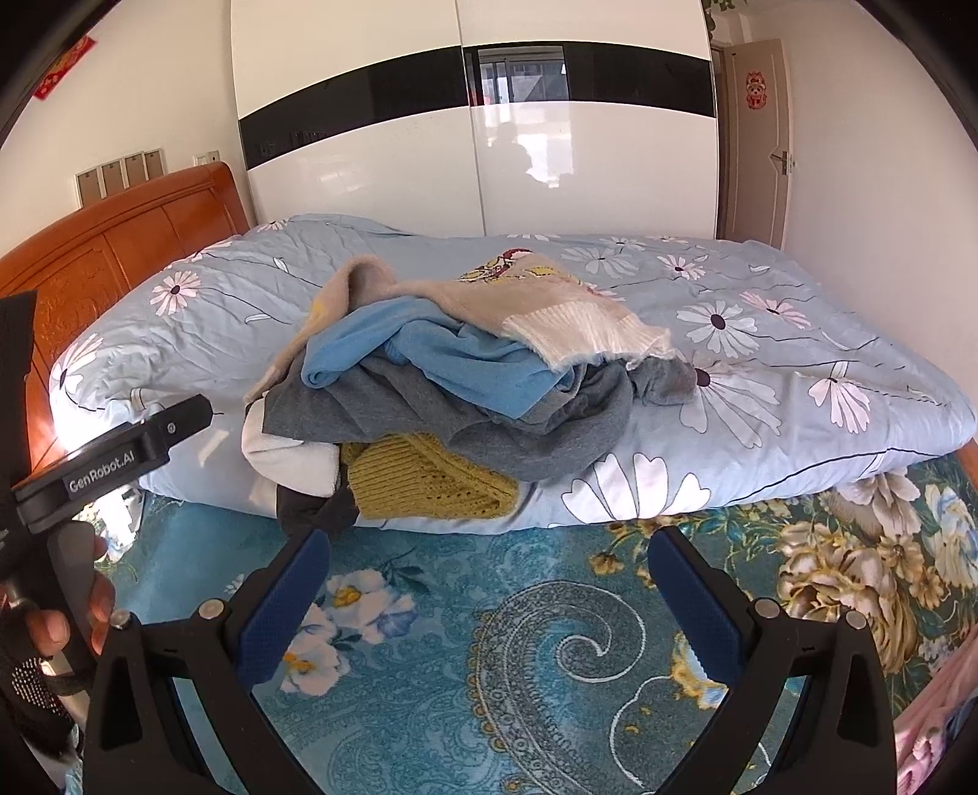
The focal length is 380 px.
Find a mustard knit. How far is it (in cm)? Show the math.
Pixel: (427, 484)
Edge pixels: (346, 477), (510, 477)
Apparent size = 510 − 346 = 164 px
Physical size ≈ 14.7 cm
Distance from the camera = focal length × physical size / apparent size = 380 × 14.7 / 164 = 34.1 cm
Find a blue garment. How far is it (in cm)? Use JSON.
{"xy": [465, 367], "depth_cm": 27.7}
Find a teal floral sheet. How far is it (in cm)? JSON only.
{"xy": [550, 643], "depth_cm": 26.8}
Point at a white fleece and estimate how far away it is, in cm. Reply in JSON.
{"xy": [287, 458], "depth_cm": 32.8}
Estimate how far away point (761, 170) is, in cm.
173.8
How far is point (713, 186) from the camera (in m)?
1.156
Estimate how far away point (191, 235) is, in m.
0.848
